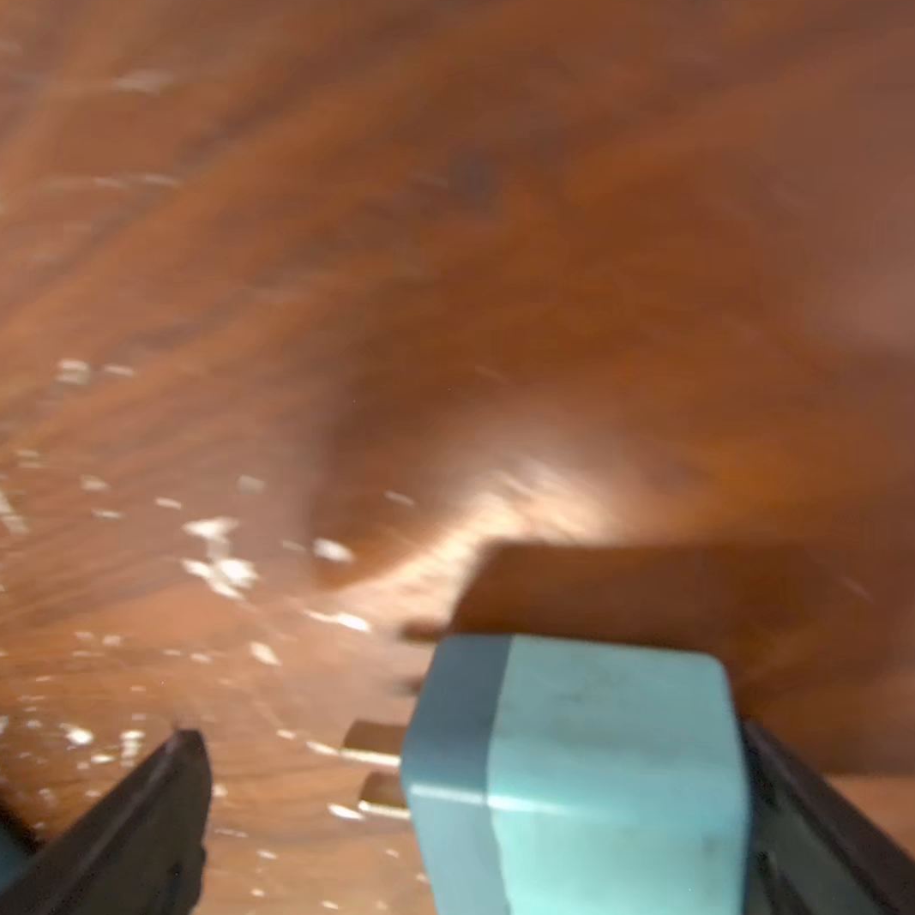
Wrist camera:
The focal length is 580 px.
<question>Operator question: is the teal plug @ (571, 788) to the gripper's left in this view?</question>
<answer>No.</answer>
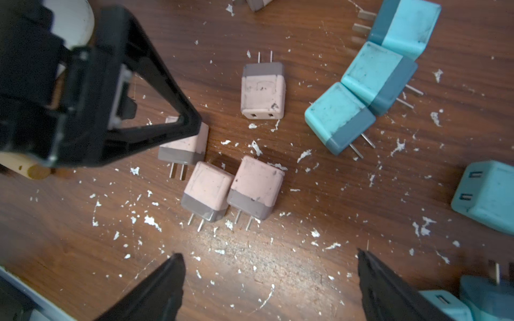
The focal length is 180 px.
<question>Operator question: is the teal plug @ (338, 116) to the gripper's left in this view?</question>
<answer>No.</answer>
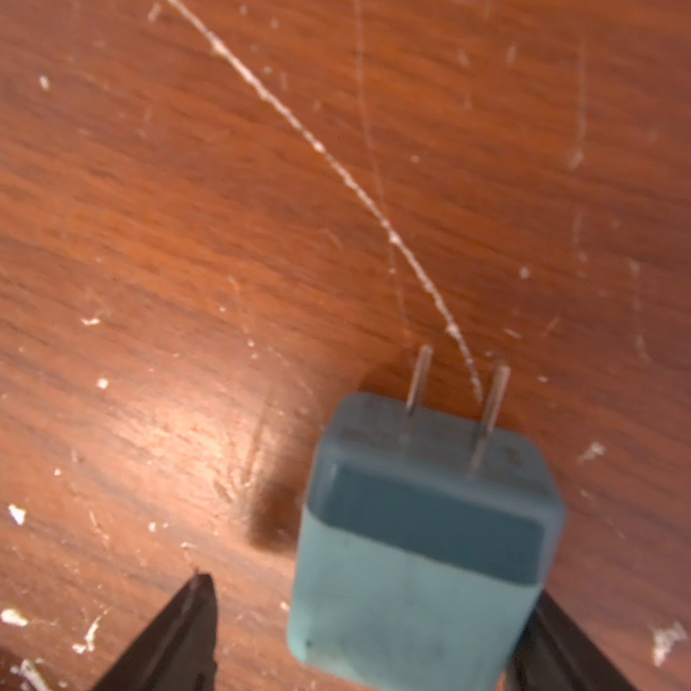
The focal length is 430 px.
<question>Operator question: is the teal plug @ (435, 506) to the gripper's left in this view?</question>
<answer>No.</answer>
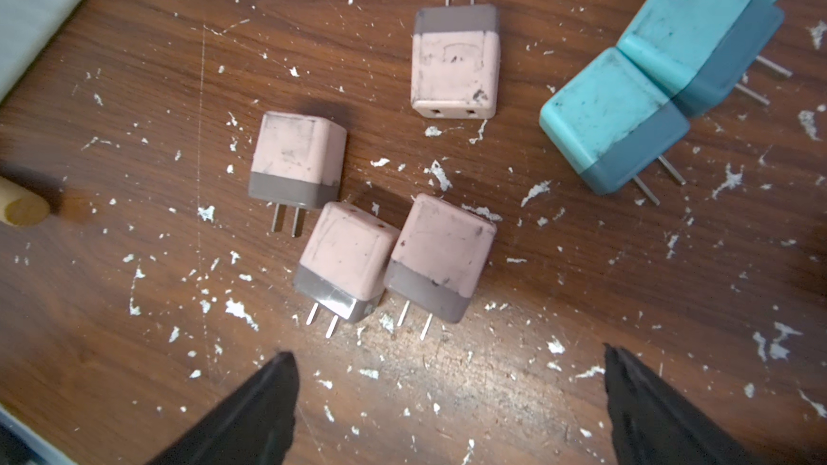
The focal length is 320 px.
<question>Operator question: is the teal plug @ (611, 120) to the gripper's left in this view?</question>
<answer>No.</answer>
